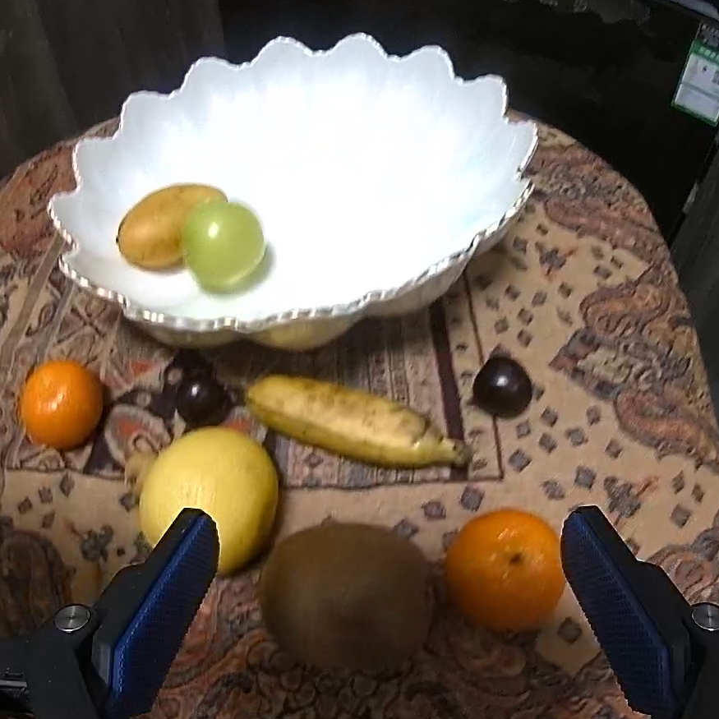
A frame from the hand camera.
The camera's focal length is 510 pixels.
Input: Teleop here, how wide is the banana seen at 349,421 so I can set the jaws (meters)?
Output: ~0.030m.
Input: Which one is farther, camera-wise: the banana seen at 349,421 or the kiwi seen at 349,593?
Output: The banana.
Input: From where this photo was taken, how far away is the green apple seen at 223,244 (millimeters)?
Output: ~241mm.
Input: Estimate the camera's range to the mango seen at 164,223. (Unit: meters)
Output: ~0.257m.
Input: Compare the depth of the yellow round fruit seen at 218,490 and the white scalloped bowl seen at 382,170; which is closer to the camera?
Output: The yellow round fruit.
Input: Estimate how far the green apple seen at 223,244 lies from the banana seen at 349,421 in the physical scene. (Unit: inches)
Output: ~4.4in.
